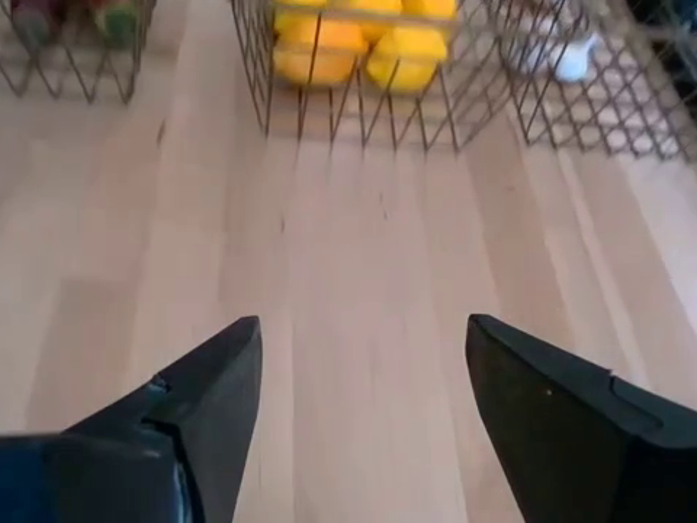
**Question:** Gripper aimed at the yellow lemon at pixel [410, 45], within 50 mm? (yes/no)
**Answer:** No.

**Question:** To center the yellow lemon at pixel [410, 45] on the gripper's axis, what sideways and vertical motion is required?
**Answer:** Right: 6.6 cm, then up: 8.4 cm.

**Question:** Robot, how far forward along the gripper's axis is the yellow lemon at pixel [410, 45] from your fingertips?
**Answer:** 32.3 cm.

